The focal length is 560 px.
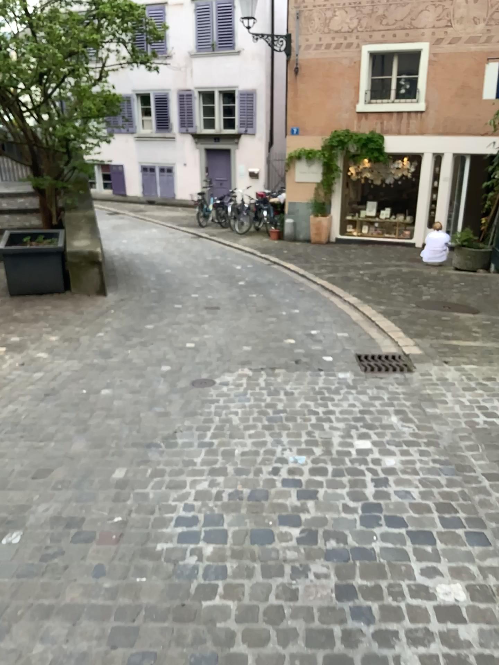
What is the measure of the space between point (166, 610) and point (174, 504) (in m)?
0.64

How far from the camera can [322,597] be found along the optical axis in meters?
1.96

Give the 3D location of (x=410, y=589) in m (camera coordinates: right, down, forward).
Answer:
(0.58, 0.95, 1.99)

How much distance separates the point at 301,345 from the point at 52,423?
2.31 meters

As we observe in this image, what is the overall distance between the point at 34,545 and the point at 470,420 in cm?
245

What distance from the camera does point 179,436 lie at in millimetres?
3193

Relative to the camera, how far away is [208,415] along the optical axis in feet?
11.4

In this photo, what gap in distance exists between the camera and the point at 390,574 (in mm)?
2070

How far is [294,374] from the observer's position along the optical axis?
418 centimetres

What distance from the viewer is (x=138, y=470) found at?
283 cm

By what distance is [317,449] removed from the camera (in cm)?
301

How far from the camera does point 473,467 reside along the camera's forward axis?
280 centimetres

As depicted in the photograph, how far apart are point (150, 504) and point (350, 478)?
3.16 ft

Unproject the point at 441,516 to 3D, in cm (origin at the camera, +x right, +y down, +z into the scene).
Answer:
(83, 83, 240)

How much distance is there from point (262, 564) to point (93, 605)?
63 cm

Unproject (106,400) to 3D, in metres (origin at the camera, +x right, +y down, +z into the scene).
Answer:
(-0.95, 0.50, 3.72)

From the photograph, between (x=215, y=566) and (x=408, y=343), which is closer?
(x=215, y=566)

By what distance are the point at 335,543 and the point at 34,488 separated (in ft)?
4.76

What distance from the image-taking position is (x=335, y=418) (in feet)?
11.1
